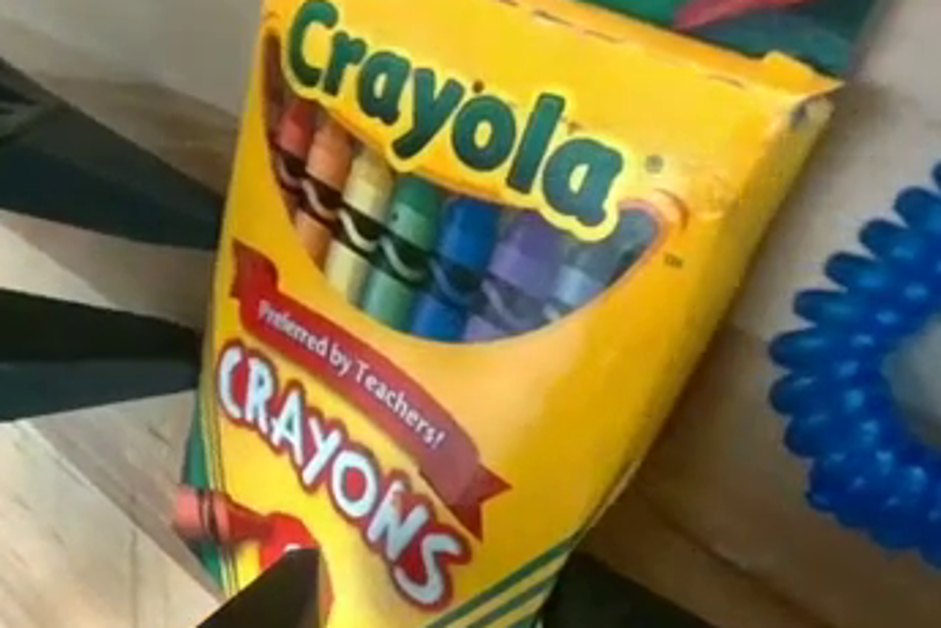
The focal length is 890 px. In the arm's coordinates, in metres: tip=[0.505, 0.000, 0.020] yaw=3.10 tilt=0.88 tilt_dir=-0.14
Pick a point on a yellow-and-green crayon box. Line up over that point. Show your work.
Yellow-and-green crayon box: pixel (519, 159)
Spot straight below the gripper: (449, 580)
Gap right in the image: about 0.008 m
Gap up in the image: about 0.049 m
Image right, in the arm's axes = (cos(yaw), sin(yaw)) = (cos(3.10), sin(3.10)) = (-0.999, 0.042)
Image up, in the arm's axes = (-sin(yaw), cos(yaw)) = (-0.042, -0.999)
Move = gap right * image right + gap up * image up = 0.008 * (-0.999, 0.042) + 0.049 * (-0.042, -0.999) = (-0.010, -0.049) m
New position = tip + move = (0.505, 0.000) + (-0.010, -0.049) = (0.495, -0.049) m
Distance to move = sqrt((-0.010)^2 + (-0.049)^2) = 0.050 m
Already lined up (within 0.02 m)? 0.050 >= 0.02, so no
